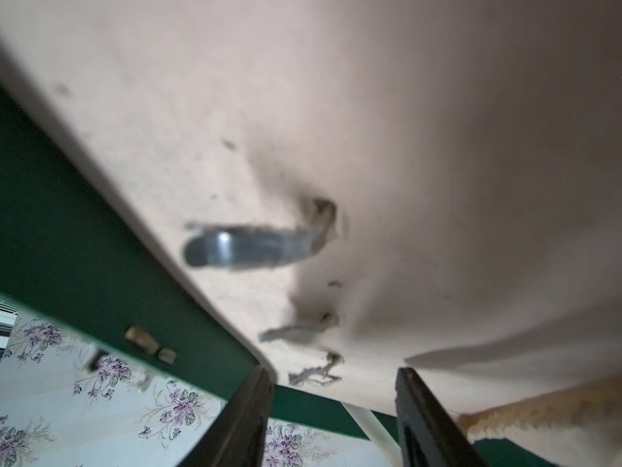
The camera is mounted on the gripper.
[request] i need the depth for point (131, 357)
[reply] 7 cm
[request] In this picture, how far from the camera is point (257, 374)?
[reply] 9 cm
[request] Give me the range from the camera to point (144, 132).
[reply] 4 cm
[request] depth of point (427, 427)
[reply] 6 cm
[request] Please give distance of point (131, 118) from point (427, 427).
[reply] 9 cm
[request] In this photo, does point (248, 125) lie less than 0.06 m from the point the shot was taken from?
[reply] yep
